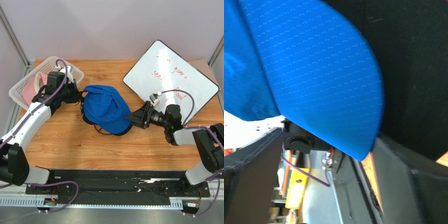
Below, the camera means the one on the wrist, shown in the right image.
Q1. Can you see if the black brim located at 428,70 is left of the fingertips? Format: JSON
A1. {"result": false}

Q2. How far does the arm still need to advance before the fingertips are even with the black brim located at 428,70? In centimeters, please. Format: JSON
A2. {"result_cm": 0.6}

